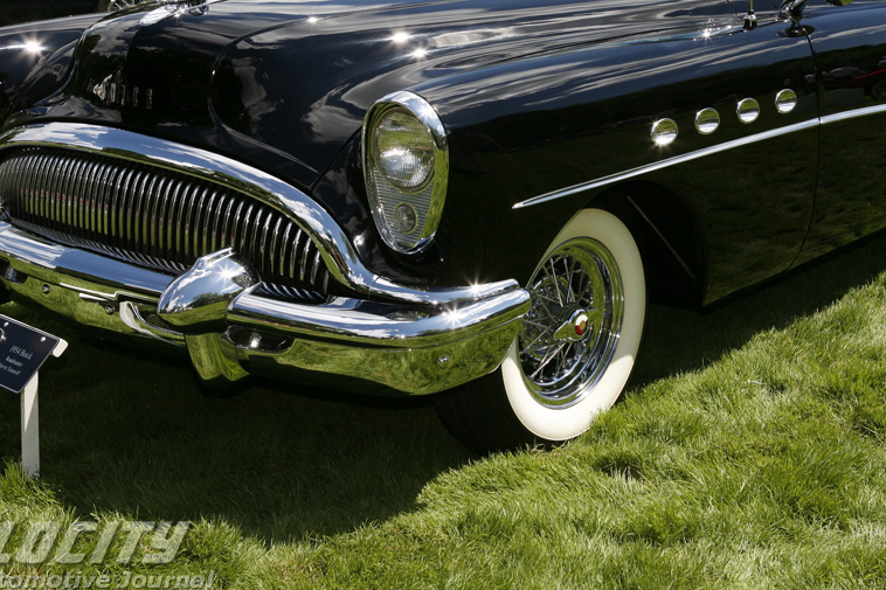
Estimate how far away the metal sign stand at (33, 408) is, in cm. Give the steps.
Endpoints: (57, 339), (27, 477)
Physical span ≈ 37.2 cm
Apparent span = √((57 − 27)² + (477 − 339)²) = 141 px
Focal length ≈ 1110 px
Depth = focal length × physical span / apparent span = 1110 × 37.2 / 141 = 292.9 cm
